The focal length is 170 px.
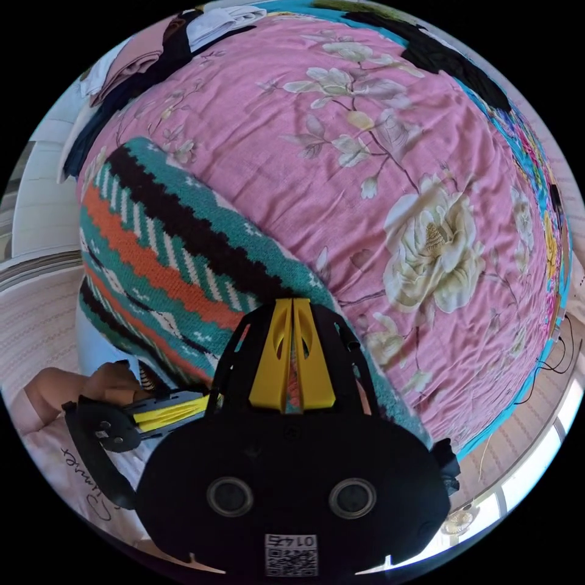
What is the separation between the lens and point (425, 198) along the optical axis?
0.424 ft

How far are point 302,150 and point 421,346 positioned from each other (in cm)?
25.3

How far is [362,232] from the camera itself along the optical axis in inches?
5.83

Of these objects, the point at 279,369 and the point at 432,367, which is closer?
the point at 279,369

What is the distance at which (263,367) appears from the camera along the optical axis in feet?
0.23

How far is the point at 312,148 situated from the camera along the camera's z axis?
0.427ft

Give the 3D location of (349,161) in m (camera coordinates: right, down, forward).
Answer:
(0.058, -0.134, 0.131)

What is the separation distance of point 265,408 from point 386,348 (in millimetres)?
160

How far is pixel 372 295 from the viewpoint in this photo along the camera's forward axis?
0.522 feet

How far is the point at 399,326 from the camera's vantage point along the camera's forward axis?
6.41 inches

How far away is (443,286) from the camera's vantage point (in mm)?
148

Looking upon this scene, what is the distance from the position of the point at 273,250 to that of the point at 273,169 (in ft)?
0.28

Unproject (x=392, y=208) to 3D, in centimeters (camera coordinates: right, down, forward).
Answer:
(10.2, -8.9, 13.9)

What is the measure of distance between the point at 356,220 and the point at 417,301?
0.11m

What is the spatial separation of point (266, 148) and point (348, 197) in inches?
3.78

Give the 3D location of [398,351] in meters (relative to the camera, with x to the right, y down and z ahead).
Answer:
(0.124, 0.061, 0.167)

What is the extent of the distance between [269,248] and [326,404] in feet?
0.39

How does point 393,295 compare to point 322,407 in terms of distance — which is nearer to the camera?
point 322,407

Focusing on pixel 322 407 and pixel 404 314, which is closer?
pixel 322 407

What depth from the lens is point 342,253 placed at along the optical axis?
0.503 feet

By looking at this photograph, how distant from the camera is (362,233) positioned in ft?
0.49
